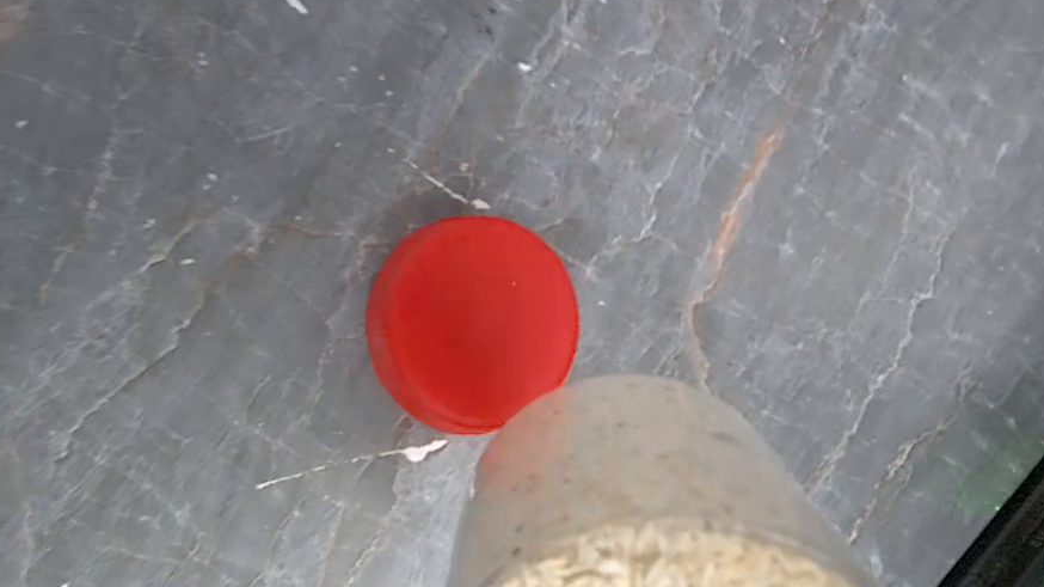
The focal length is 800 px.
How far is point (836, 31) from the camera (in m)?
0.305
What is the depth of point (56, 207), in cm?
26.5
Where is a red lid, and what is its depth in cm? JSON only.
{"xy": [474, 320], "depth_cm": 25.9}
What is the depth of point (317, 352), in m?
0.280
